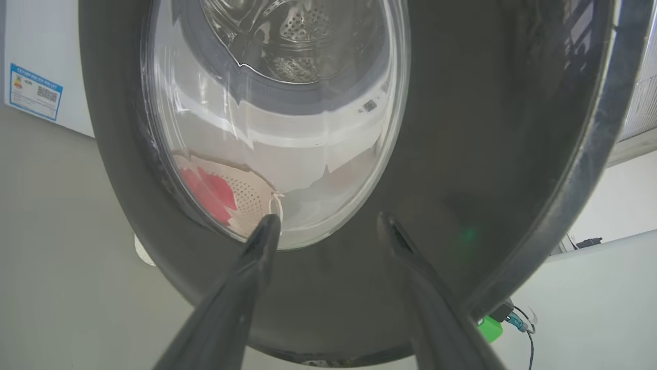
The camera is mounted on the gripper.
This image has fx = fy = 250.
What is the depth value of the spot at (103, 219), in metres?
It's 0.516 metres away.

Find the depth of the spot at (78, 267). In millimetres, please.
462 millimetres, roughly.

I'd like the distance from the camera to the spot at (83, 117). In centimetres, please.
Roughly 37.3 centimetres from the viewpoint.

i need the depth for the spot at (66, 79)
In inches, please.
Roughly 12.7 inches.

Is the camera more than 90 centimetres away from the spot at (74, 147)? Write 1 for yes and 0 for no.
0

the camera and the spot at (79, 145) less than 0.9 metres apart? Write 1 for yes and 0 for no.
1

